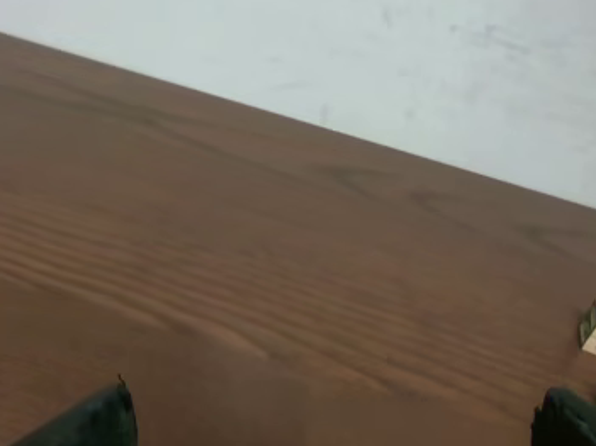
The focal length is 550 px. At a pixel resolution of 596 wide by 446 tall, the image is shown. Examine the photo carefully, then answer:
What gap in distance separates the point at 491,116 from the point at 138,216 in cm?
37.0

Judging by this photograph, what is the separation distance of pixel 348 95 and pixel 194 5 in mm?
182

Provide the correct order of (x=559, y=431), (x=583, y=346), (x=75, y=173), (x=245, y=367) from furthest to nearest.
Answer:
(x=75, y=173) > (x=583, y=346) > (x=245, y=367) > (x=559, y=431)

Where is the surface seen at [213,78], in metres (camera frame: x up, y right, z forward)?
(0.156, -0.091, 0.604)

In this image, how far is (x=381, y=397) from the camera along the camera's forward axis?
313mm

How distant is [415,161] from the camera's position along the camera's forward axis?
0.59 metres

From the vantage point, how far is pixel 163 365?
0.989 feet

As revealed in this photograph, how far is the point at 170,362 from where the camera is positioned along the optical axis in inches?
11.99

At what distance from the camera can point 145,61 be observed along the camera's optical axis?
609 millimetres

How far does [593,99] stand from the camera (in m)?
0.54

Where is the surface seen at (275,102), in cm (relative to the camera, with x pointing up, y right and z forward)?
(13.1, -2.3, 60.3)

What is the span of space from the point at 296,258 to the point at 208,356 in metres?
0.11

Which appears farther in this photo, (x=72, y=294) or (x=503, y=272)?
(x=503, y=272)

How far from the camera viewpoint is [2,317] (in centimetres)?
30.6

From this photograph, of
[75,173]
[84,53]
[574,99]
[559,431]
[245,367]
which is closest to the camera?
[559,431]

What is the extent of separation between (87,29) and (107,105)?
12.6 cm

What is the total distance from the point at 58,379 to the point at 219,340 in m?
0.09

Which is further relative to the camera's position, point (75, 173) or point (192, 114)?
point (192, 114)

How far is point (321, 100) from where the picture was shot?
59.2cm

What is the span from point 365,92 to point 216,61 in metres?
0.16

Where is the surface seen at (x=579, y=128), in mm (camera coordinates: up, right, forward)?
(99, 293, 552)

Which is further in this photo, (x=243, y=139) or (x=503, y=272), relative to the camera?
(x=243, y=139)

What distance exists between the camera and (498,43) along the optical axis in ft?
1.73
